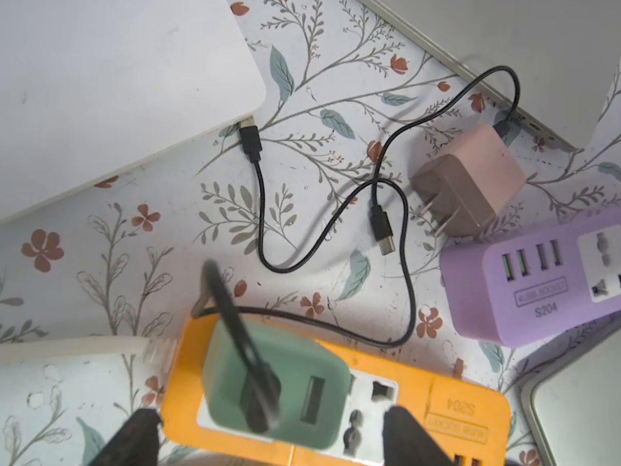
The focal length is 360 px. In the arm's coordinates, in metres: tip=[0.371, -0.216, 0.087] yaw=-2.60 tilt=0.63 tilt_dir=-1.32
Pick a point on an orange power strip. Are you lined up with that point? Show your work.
Orange power strip: at (448, 405)
Spot straight below the gripper: (245, 360)
Gap right in the image ≈ 0.090 m
Gap up in the image ≈ -0.018 m
Image right, in the arm's axes = (cos(yaw), sin(yaw)) = (cos(-2.60), sin(-2.60)) = (-0.857, -0.516)
Image up, in the arm's axes = (-sin(yaw), cos(yaw)) = (0.516, -0.857)
Move = gap right × image right + gap up × image up = 0.090 × (-0.857, -0.516) + (-0.018) × (0.516, -0.857) = (-0.086, -0.031) m
Goal = tip + move = (0.371, -0.216) + (-0.086, -0.031) = (0.285, -0.247) m
Length of the move = √((-0.086)² + (-0.031)²) = 0.091 m
Lined up (within 0.02 m)? 0.091 ≥ 0.02, so no
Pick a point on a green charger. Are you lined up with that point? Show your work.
Green charger: at (326, 367)
Spot straight below the gripper: (245, 360)
Gap right in the image ≈ 0.016 m
Gap up in the image ≈ 0.011 m
Image right, in the arm's axes = (cos(yaw), sin(yaw)) = (cos(-2.60), sin(-2.60)) = (-0.857, -0.516)
Image up, in the arm's axes = (-sin(yaw), cos(yaw)) = (0.516, -0.857)
Move = gap right × image right + gap up × image up = 0.016 × (-0.857, -0.516) + 0.011 × (0.516, -0.857) = (-0.008, -0.018) m
Goal = tip + move = (0.371, -0.216) + (-0.008, -0.018) = (0.363, -0.234) m
Length of the move = √((-0.008)² + (-0.018)²) = 0.01970 m
Lined up (within 0.02 m)? 0.01970 < 0.02, so yes
